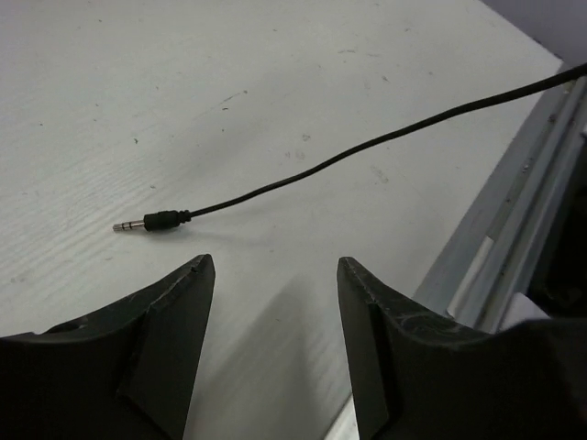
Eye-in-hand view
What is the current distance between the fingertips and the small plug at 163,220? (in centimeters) 5.6 centimetres
